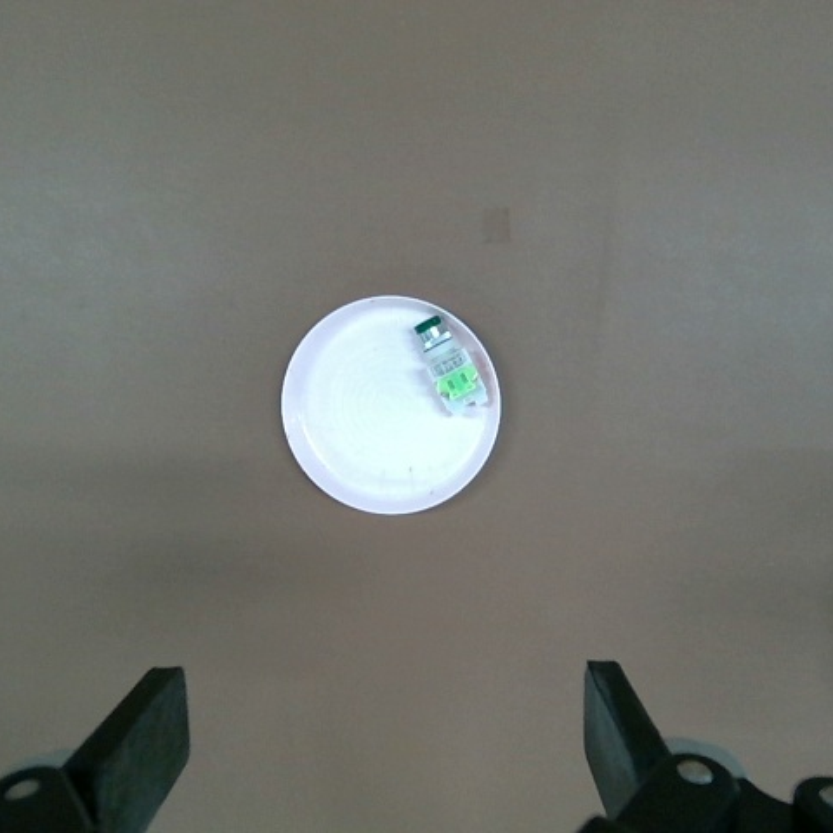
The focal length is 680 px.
(1) by how far is the white plate located at (370, 432) above or below the gripper axis in the wrist cam image
Solution: Up: 1.8cm
(2) Give the horizontal offset in the image from the fingertips to the white plate located at (370, 432).
Solution: Left: 4.4cm
(3) What forward distance along the tool axis separates the fingertips from the white plate located at (370, 432)?
Solution: 42.0cm
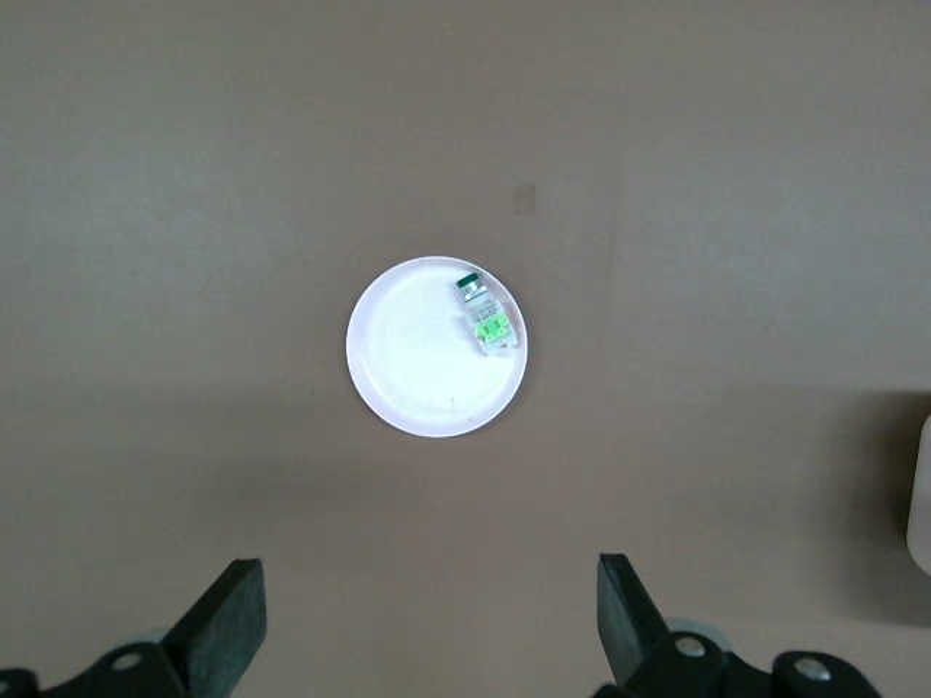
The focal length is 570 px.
(4) Give the horizontal offset in the image from the fingertips to the white plate located at (425, 377).
Solution: Left: 3.7cm
(5) What forward distance along the tool axis separates the fingertips from the white plate located at (425, 377)?
Solution: 42.6cm
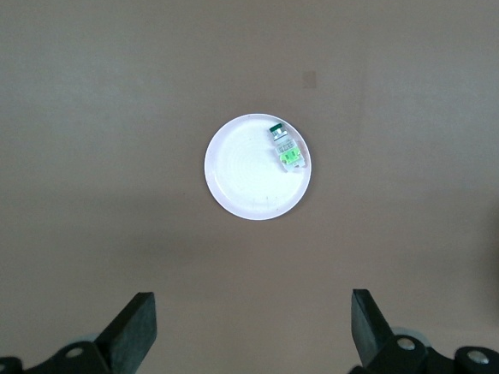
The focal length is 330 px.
(6) Give the horizontal offset in the image from the fingertips to the white plate located at (250, 183).
Solution: Left: 3.7cm
(7) What forward distance along the tool axis separates the fingertips from the white plate located at (250, 183)?
Solution: 42.6cm
